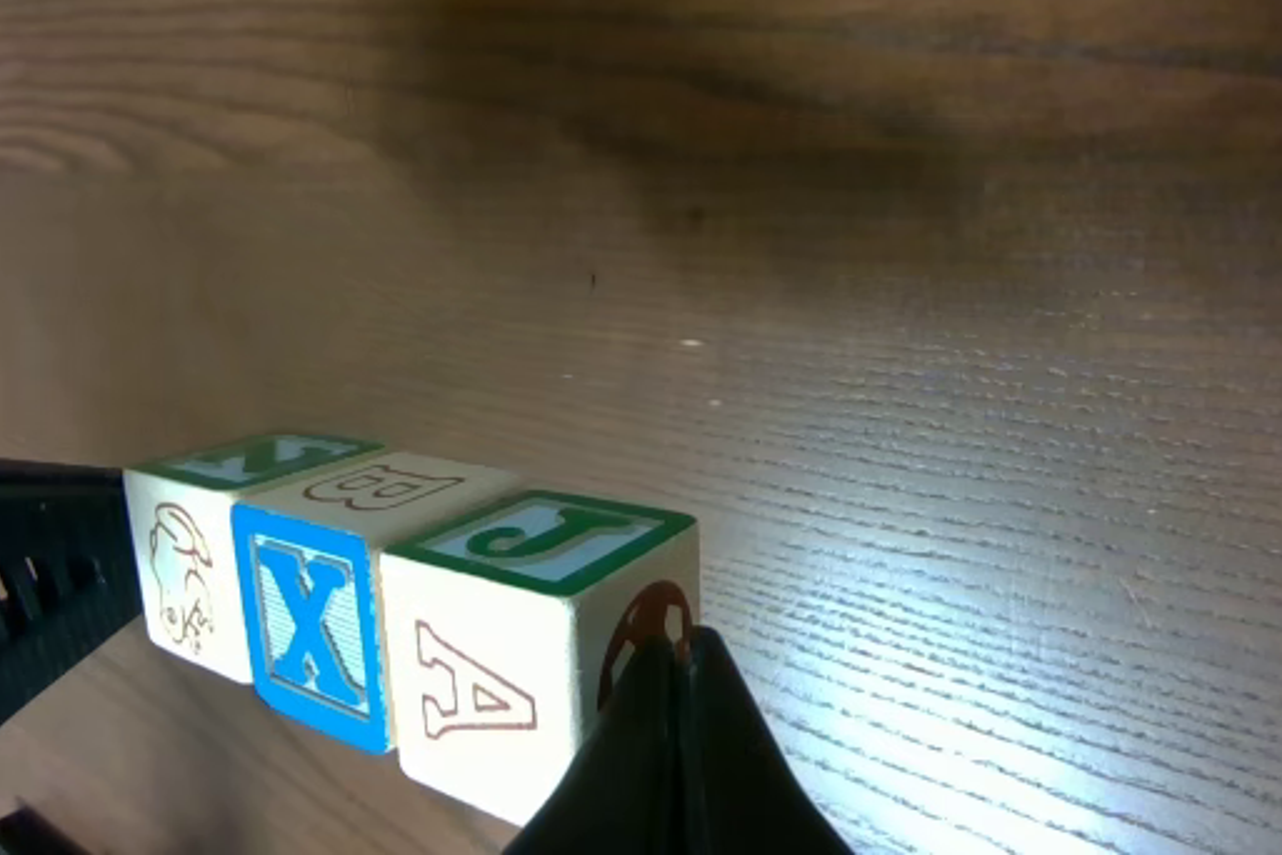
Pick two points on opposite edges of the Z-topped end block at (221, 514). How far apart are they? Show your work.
Real span ≈ 3.6 cm
Edge pixels: (153, 640), (265, 436)
Span in the image = √((265 − 153)² + (640 − 436)²) = 233 px
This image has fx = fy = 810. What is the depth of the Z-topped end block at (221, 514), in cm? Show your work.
Depth = focal length × real span / span in the image = 810 × 3.6 / 233 = 12.5 cm
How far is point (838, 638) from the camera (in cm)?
21.3
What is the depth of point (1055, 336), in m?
0.179
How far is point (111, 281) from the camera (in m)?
0.377
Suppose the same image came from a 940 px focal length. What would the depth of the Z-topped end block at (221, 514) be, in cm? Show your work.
Depth = focal length × real span / span in the image = 940 × 3.6 / 233 = 14.5 cm
